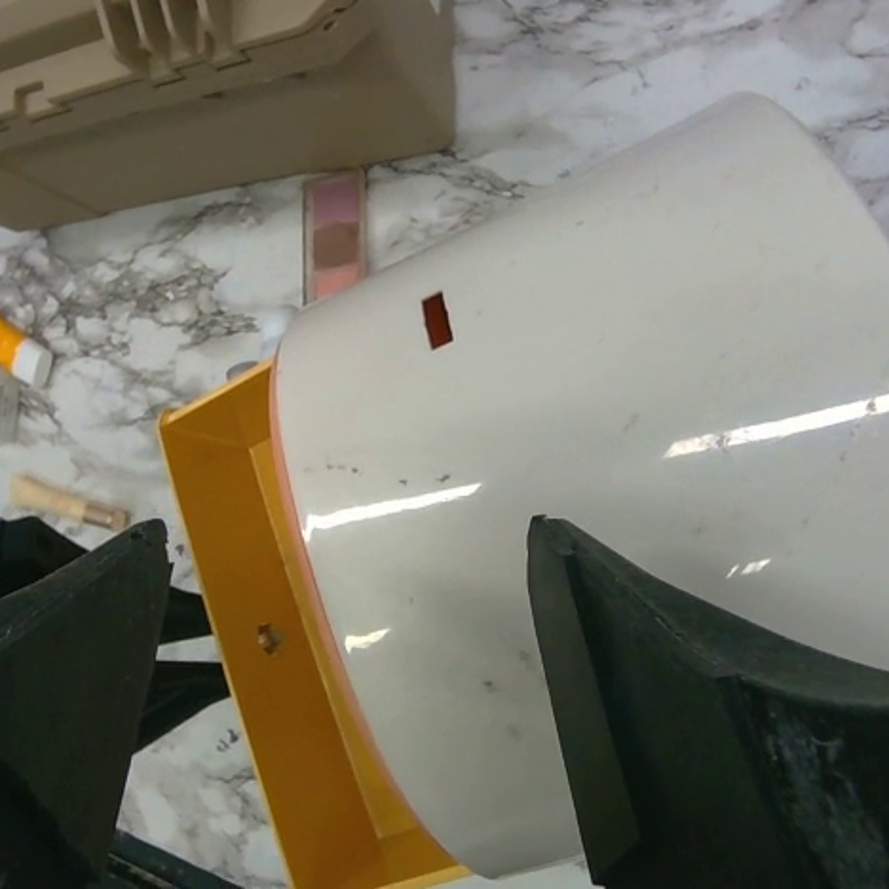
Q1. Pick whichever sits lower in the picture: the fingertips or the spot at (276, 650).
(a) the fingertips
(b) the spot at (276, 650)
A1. (b) the spot at (276, 650)

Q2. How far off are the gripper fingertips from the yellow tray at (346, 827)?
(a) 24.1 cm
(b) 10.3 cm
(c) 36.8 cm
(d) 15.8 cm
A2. (a) 24.1 cm

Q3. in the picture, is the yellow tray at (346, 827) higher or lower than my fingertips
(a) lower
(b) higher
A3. (a) lower

